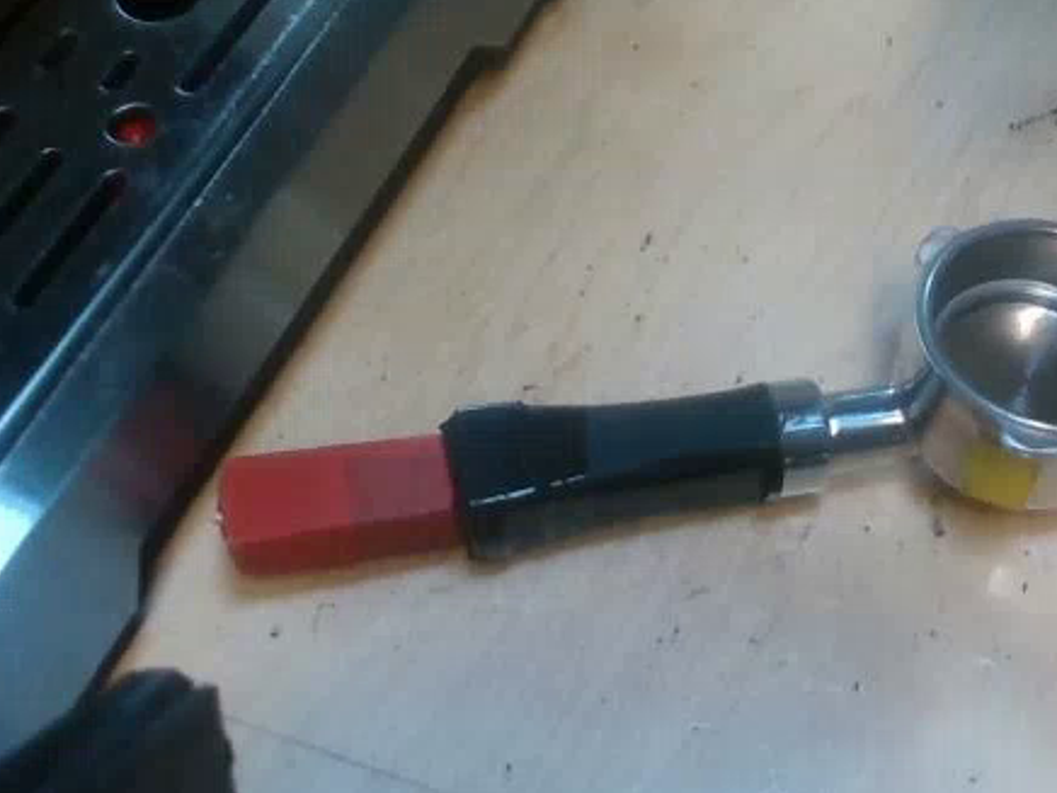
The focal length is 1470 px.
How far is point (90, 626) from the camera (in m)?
0.29
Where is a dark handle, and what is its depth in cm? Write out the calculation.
Position in the image: (541, 471)
Opposite edges: (456, 489), (777, 423)
Size in the image = sqrt((777 - 456)^2 + (489 - 423)^2) = 328 px
Real size: about 6.9 cm
Distance from the camera = focal length * real size / size in the image = 1470 * 6.9 / 328 = 30.9 cm
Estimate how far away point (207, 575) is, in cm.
32.0
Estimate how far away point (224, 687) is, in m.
0.31
